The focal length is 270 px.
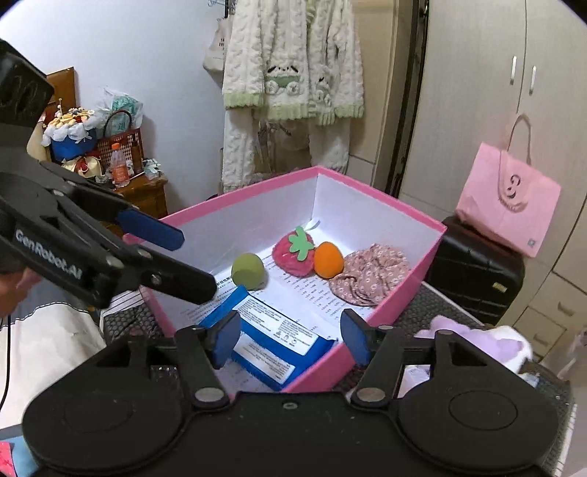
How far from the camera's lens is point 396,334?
0.095 metres

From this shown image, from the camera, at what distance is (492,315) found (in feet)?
2.247

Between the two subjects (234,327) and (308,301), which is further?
(308,301)

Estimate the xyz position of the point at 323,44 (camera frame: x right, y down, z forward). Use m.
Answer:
(0.121, -0.758, 0.766)

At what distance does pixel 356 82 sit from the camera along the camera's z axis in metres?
0.867

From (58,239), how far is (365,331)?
0.407 feet

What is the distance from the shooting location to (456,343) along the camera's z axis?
0.263 feet

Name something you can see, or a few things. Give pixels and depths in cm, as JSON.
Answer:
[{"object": "orange ball", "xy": [328, 260], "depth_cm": 33.8}, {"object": "floral scrunchie", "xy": [369, 273], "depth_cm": 29.9}, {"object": "strawberry plush", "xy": [295, 251], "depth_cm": 33.9}, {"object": "blue wipes packet", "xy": [270, 347], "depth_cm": 25.5}, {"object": "black suitcase", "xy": [477, 279], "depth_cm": 68.9}, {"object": "pink box", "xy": [415, 272], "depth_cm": 22.6}]

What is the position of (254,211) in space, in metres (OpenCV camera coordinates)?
(-0.043, -0.055, 0.342)

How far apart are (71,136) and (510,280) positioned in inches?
60.87

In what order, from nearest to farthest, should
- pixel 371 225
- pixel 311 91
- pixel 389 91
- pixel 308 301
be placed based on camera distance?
pixel 308 301 < pixel 371 225 < pixel 311 91 < pixel 389 91

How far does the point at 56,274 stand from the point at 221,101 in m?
1.484

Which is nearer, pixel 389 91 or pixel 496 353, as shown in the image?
pixel 496 353

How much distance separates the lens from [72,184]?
0.428 feet

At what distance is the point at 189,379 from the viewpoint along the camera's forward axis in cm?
6.2

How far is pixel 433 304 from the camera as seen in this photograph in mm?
335

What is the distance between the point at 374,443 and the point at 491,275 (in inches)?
33.43

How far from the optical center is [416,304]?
1.102 feet
